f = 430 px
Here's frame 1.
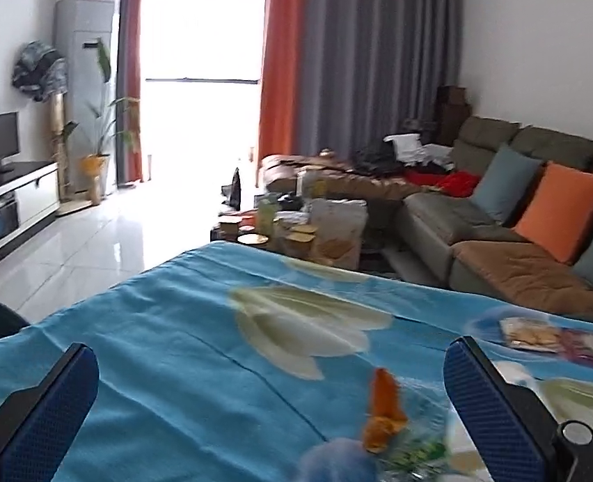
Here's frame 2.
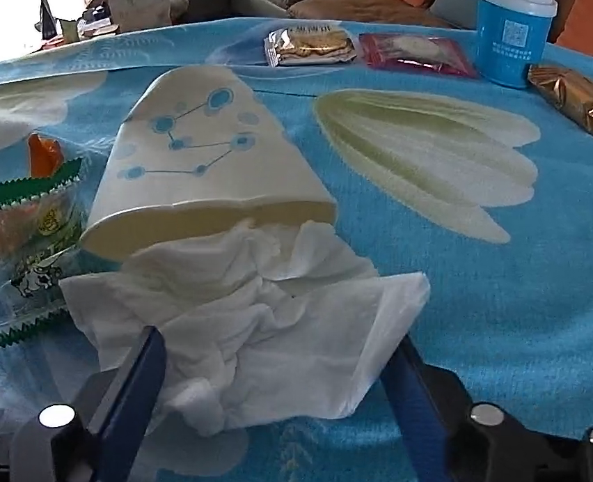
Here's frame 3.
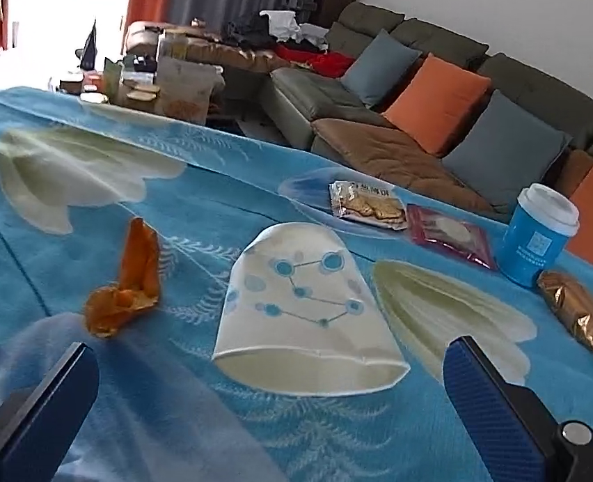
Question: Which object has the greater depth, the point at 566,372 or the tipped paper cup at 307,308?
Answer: The point at 566,372

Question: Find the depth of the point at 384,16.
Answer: 8.8 ft

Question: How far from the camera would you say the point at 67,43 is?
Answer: 11.0 ft

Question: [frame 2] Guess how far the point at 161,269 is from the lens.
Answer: 0.4 ft

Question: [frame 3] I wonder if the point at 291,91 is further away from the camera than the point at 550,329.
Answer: Yes

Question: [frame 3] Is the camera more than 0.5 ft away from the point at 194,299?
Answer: Yes

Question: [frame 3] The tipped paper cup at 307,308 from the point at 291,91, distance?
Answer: 6.8 ft

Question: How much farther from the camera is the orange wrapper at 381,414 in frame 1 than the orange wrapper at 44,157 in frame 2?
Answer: 0.3 ft

